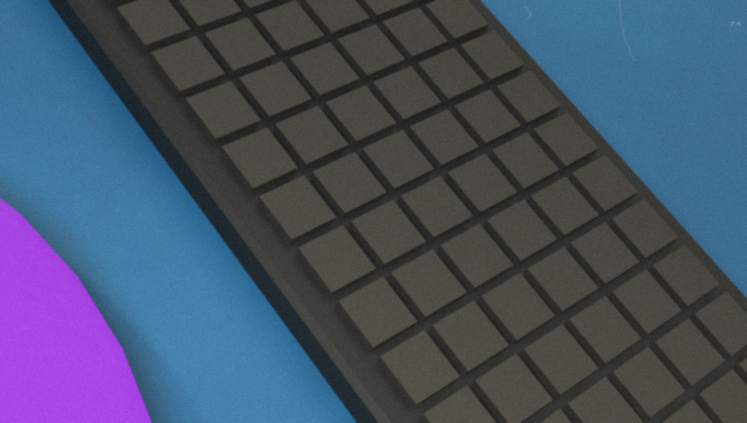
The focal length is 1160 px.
closer one (the spot at 508,185, the spot at 20,248): the spot at 20,248
depth of the spot at 362,5: 383 mm
depth at the spot at 198,111: 336 mm
the spot at 119,378 depth (from camera): 281 mm
distance from the spot at 23,298 to the spot at 10,157: 57 mm
estimated depth of the spot at 23,298: 288 mm
sensor-to-spot at 10,157 distance: 329 mm
